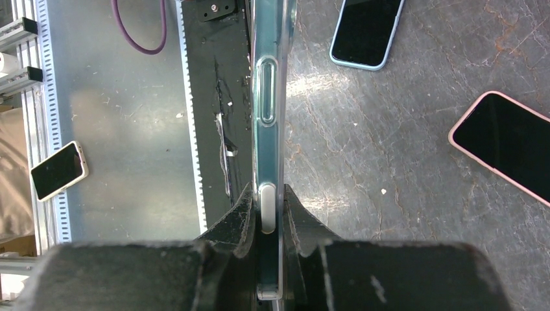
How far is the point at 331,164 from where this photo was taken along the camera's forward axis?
1.312 ft

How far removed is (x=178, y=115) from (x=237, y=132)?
120mm

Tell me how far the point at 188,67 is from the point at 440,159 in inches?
16.19

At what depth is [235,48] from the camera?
0.449m

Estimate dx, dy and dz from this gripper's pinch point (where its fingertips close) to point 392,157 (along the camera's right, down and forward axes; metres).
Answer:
(0.160, -0.016, 0.221)

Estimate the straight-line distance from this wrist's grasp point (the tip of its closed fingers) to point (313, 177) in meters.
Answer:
0.268

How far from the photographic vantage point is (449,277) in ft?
0.104

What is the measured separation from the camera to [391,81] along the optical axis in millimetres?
369

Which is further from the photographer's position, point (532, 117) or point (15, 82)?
point (15, 82)

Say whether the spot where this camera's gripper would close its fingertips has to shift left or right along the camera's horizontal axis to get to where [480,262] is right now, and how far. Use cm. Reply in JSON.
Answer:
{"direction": "right", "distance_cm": 2.7}

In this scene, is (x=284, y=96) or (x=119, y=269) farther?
(x=284, y=96)

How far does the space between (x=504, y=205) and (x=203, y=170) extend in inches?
16.57

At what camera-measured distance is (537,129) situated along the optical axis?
306 mm

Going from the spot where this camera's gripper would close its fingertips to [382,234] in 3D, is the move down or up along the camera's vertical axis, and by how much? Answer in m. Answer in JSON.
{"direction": "down", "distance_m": 0.089}

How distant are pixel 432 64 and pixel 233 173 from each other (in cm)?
32.0

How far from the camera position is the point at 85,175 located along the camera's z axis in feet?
1.867

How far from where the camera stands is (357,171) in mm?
387

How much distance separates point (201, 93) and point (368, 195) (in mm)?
311

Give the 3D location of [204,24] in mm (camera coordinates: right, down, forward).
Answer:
(-116, -220, 466)

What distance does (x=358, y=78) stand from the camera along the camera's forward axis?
0.383m

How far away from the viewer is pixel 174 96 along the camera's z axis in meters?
0.491

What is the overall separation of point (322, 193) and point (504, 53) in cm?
27.7

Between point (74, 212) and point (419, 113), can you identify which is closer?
point (419, 113)

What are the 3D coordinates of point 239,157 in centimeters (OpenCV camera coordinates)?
(-5.6, 0.3, 45.1)

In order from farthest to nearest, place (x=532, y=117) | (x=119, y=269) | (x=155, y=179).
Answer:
(x=155, y=179) > (x=532, y=117) > (x=119, y=269)

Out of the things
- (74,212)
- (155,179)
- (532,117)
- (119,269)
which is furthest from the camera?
(74,212)

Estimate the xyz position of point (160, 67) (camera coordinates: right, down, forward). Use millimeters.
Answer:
(-204, -161, 502)
